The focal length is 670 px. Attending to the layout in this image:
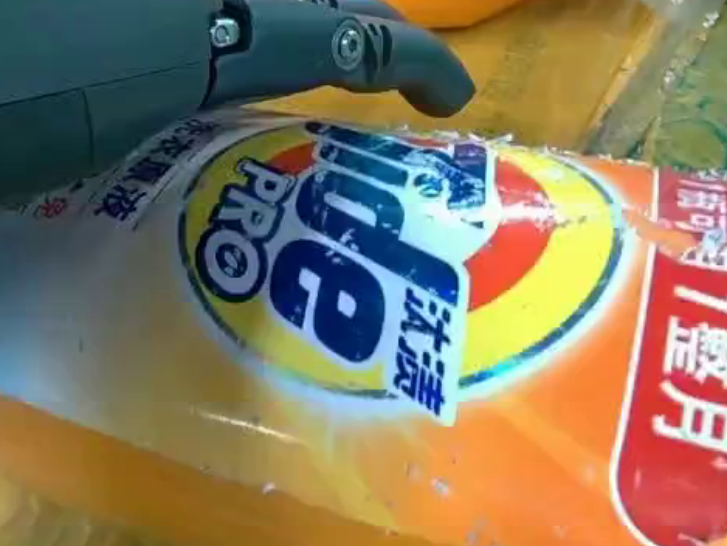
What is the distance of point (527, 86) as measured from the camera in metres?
0.24

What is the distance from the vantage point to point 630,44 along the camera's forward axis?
0.25 m

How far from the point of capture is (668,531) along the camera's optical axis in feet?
0.30

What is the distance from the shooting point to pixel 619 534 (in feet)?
0.30

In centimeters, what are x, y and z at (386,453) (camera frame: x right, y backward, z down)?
(0.3, -9.9, 2.6)

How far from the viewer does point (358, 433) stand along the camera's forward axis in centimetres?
10.0

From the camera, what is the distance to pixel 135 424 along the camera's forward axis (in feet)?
0.35

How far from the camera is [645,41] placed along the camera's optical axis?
24.9 centimetres

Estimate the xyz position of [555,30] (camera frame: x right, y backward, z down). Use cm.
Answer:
(7.2, -25.4, -9.1)

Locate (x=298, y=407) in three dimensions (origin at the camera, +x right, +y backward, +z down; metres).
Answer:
(-0.010, -0.101, 0.020)

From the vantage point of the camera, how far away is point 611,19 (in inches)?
10.06

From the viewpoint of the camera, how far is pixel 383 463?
0.10 metres
